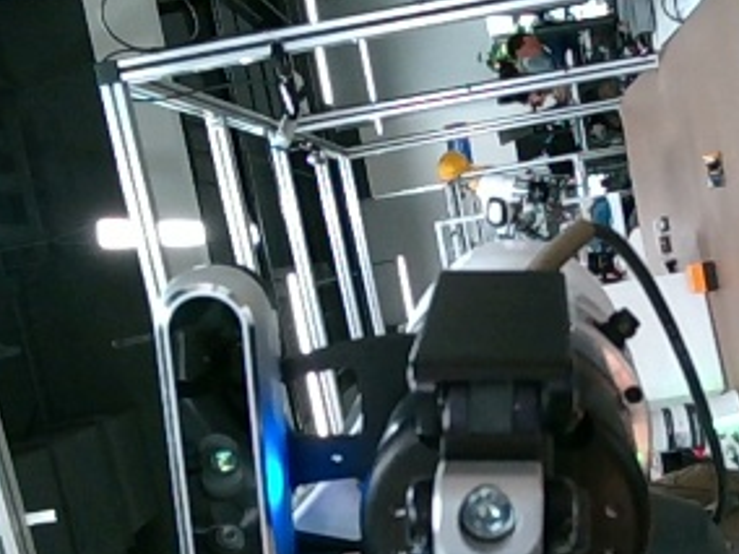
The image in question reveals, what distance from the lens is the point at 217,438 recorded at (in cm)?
27.9

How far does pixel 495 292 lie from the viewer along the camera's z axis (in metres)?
0.212

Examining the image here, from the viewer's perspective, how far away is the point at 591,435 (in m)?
0.239

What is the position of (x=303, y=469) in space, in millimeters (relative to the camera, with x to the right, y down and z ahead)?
(-18, 54, 288)

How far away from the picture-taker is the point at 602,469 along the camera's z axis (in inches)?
9.55

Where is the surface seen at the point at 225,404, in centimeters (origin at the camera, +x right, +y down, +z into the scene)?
(-3.7, 3.4, 27.7)

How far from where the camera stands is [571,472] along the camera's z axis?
243mm

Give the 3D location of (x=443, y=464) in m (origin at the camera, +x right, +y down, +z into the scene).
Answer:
(0.013, 0.033, 0.174)

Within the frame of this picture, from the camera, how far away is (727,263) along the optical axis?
2346 millimetres

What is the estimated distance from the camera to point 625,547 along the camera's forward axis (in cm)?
24.7

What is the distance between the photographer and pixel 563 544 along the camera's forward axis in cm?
16.2

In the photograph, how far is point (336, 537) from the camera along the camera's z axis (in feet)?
0.950
